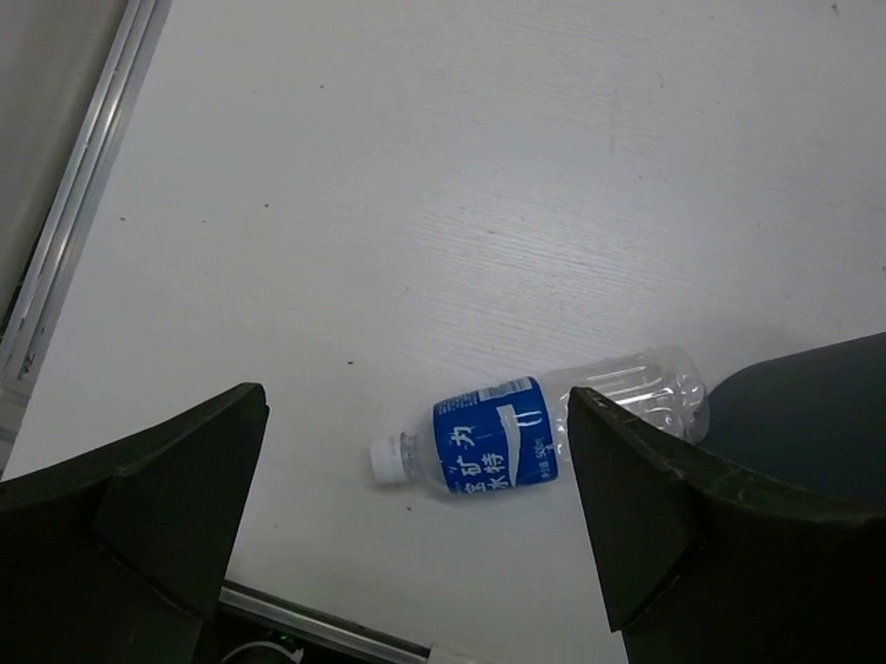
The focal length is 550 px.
Would you say the bottle located at (543, 435) is left or right of the gripper?
Right!
